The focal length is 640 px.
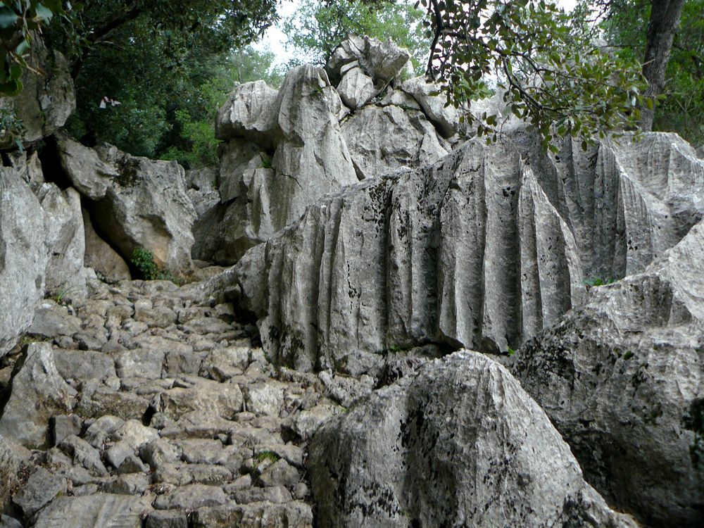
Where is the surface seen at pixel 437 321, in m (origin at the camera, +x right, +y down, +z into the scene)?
(0.99, 0.66, 7.45)

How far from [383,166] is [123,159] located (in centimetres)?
771

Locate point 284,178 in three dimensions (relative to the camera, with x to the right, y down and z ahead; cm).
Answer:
(-164, -209, 1571)

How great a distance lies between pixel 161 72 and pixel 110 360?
25.6 ft

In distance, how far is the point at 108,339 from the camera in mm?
8531

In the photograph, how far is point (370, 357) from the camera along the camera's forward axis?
771 cm

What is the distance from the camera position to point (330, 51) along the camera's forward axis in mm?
22578

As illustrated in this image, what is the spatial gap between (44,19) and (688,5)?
15.7m

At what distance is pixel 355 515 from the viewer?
434 centimetres

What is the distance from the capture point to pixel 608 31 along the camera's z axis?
19.9m

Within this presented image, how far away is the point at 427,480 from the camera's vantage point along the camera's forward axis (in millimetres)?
4238

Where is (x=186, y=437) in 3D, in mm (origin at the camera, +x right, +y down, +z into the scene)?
(-1618, 1694, 6285)

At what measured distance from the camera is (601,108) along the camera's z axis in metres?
6.79

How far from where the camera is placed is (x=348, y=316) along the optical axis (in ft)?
26.2

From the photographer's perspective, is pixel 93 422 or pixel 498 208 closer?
pixel 93 422

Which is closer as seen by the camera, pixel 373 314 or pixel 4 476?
pixel 4 476

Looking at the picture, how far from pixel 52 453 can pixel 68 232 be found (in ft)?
20.6

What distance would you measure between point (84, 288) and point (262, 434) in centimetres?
571

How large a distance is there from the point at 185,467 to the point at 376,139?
562 inches

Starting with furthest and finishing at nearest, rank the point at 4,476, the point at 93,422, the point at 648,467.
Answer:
the point at 93,422 > the point at 4,476 > the point at 648,467

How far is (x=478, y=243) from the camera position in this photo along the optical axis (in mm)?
7504

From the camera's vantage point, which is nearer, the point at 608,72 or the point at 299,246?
the point at 608,72

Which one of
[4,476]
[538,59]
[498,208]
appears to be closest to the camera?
[4,476]
